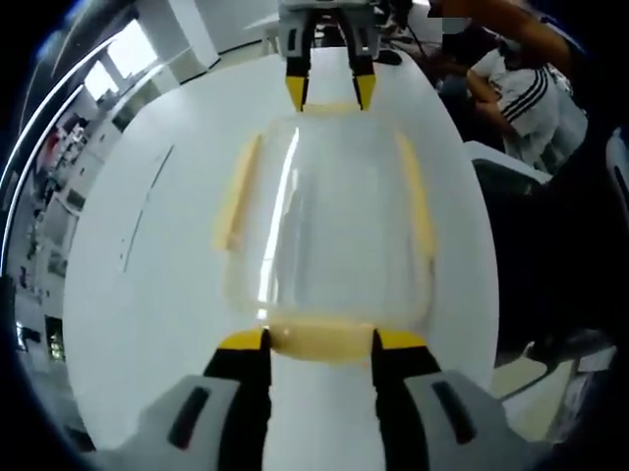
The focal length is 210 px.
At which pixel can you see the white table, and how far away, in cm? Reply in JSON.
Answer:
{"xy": [147, 285], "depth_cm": 23.4}

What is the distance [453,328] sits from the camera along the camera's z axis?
6.56 inches

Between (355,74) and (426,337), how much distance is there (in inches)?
11.02

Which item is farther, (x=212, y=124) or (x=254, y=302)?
(x=212, y=124)

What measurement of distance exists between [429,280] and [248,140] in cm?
33.1

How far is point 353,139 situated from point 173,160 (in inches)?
13.94

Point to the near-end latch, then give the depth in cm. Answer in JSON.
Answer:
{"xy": [319, 339], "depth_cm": 10.8}

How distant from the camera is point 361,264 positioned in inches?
7.80

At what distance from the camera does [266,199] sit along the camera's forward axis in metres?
0.248

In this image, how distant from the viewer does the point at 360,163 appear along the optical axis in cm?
24.7

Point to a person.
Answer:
(521,92)

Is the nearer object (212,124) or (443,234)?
(443,234)

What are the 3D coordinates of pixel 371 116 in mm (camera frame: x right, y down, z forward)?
(87, -194, 292)

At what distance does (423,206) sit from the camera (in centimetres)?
22.1

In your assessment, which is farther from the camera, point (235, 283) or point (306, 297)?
point (235, 283)

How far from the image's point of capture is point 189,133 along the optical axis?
0.360 metres

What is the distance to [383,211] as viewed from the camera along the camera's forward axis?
211mm

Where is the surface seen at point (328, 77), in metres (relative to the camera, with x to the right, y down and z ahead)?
(0.024, -0.353, 0.364)

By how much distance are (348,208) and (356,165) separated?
69mm

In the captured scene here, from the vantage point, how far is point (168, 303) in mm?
219

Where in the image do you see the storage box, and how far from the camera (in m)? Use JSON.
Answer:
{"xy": [329, 235], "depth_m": 0.207}
